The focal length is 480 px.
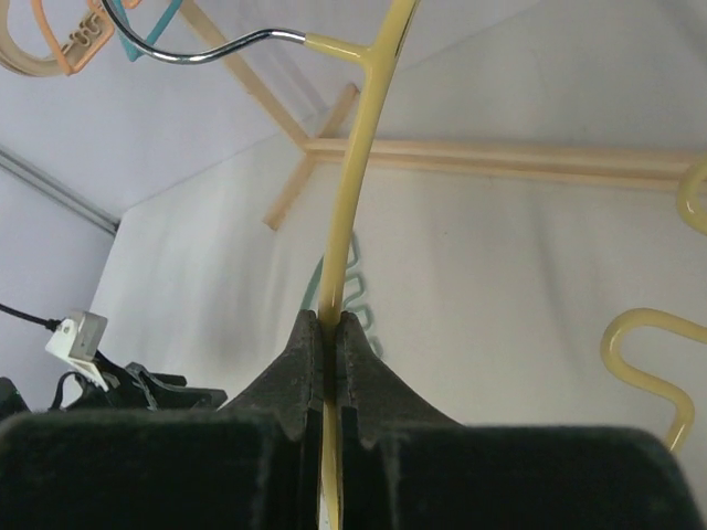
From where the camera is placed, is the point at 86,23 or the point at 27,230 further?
the point at 27,230

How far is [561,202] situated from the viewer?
1.629 feet

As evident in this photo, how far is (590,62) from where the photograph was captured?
56.7cm

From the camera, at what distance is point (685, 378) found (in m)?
0.368

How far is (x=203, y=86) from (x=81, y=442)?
84.8 cm

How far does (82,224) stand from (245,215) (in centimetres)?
49.9

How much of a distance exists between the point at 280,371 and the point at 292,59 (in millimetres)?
739

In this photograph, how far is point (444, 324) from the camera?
0.497 metres

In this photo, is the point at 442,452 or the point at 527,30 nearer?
the point at 442,452

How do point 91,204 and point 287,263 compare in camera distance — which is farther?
point 91,204

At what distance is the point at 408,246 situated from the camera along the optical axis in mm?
573

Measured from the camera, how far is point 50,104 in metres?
0.814

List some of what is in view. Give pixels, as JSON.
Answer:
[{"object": "steel hook", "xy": [198, 57]}, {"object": "yellow hanger", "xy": [363, 166]}]

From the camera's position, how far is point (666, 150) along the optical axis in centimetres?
46.3

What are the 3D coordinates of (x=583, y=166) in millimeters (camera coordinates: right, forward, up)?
(230, 483, 99)

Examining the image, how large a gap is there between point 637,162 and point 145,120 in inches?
30.44

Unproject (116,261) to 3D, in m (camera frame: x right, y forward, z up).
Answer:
(-0.484, 0.951, 0.008)

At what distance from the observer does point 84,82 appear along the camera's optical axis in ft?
2.549
